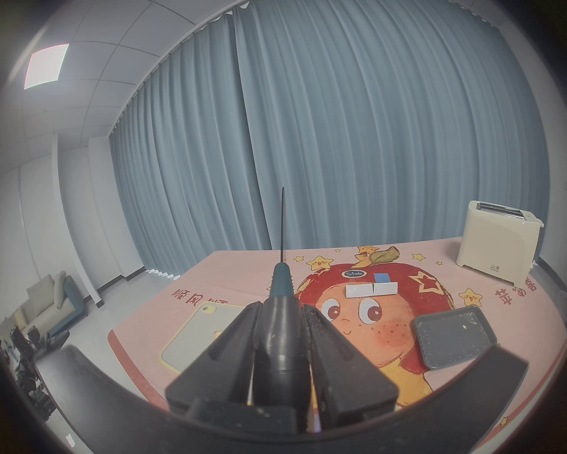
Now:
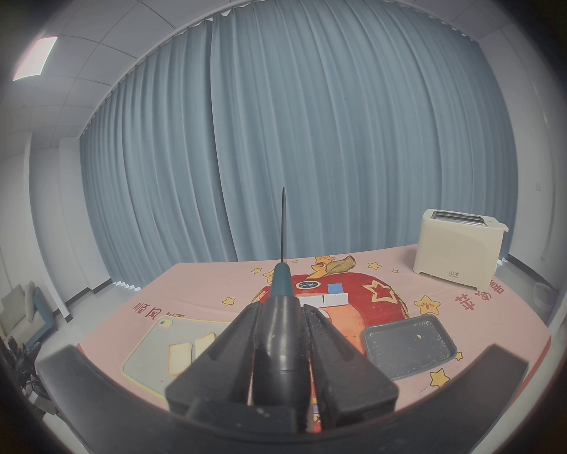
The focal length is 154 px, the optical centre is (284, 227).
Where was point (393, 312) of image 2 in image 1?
[440, 302]
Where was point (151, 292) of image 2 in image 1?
[190, 279]
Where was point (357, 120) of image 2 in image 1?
[393, 106]
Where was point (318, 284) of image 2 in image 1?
[364, 273]
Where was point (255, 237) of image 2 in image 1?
[290, 226]
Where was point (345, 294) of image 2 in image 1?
[395, 284]
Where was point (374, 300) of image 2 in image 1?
[421, 290]
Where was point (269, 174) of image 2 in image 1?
[305, 163]
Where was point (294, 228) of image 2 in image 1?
[330, 218]
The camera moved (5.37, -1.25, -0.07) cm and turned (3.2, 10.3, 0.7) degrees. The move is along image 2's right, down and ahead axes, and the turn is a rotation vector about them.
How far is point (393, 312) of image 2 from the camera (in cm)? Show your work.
In image 1: (440, 302)
Lens distortion: too large to triangulate
Depth by eye ≈ 25.7 cm
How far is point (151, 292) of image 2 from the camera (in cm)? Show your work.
In image 1: (190, 279)
Lens distortion: too large to triangulate
Depth by eye ≈ 42.2 cm
